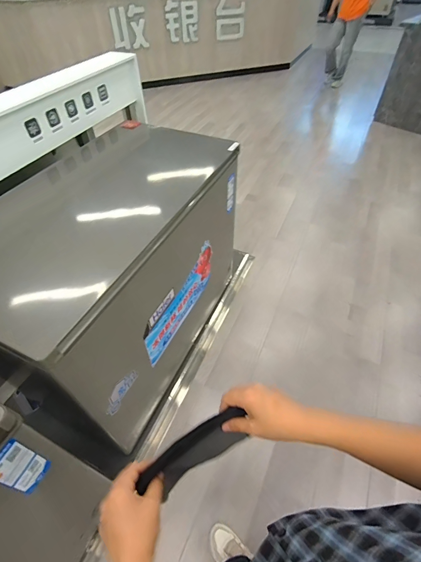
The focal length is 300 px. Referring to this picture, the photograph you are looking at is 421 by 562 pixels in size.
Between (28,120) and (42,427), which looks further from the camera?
(42,427)

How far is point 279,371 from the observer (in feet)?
5.52

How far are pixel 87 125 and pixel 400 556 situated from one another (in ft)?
5.71

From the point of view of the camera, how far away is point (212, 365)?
65.82 inches

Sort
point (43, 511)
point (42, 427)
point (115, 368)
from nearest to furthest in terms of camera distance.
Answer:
point (43, 511) < point (42, 427) < point (115, 368)

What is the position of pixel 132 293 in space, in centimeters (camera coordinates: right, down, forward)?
(-46.0, 7.2, 179.1)

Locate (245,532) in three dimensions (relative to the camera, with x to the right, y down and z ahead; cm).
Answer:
(14.1, 100.7, 121.2)

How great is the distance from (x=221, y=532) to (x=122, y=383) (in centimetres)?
66.8

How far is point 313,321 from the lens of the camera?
179.6 centimetres

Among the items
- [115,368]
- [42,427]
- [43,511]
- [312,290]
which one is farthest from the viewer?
[312,290]

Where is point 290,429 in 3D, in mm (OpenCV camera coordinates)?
(105, 193, 395)

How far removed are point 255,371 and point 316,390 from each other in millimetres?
335

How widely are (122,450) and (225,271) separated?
1119mm

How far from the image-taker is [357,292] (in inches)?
76.57

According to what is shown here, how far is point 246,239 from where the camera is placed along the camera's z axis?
7.412ft

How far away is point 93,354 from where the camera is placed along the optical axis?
1.60 metres

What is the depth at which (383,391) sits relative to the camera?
4.996 ft

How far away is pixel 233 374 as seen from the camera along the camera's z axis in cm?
167.3

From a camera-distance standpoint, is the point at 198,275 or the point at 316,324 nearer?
the point at 198,275

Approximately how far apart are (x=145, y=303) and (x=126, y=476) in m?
1.47

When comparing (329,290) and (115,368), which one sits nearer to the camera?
(115,368)

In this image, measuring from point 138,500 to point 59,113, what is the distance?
1.46 m

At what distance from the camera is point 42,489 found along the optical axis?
1.14 meters
